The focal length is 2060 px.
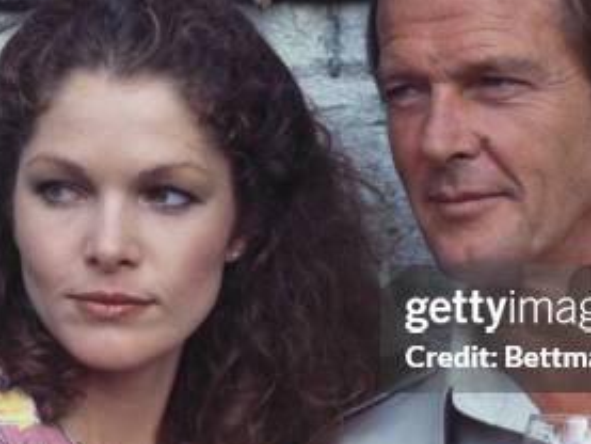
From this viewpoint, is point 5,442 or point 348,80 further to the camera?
point 348,80

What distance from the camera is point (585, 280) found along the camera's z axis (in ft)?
8.78

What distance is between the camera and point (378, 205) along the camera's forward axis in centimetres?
299

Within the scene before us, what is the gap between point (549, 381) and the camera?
2696mm

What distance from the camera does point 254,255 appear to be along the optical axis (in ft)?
9.01

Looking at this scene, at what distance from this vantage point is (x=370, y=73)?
2.89 meters

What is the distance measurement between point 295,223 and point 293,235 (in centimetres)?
2

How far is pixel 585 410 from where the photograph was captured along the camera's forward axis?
2667mm

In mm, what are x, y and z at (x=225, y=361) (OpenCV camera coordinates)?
(-93, 185, 2732)

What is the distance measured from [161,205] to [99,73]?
0.18 meters

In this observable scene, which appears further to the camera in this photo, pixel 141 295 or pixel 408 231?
pixel 408 231

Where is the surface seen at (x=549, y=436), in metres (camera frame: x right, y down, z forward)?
(0.25, 0.21, 2.06)

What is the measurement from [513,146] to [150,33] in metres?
0.47

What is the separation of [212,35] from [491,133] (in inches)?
14.7

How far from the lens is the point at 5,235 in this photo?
2.65m

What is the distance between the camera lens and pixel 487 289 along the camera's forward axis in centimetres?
266

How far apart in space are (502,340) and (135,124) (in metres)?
0.59

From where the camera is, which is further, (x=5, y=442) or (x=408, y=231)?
(x=408, y=231)

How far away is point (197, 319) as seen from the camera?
2523 mm

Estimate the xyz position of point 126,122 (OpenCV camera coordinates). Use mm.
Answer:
(-200, -118, 2450)

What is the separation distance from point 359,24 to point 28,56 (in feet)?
1.85
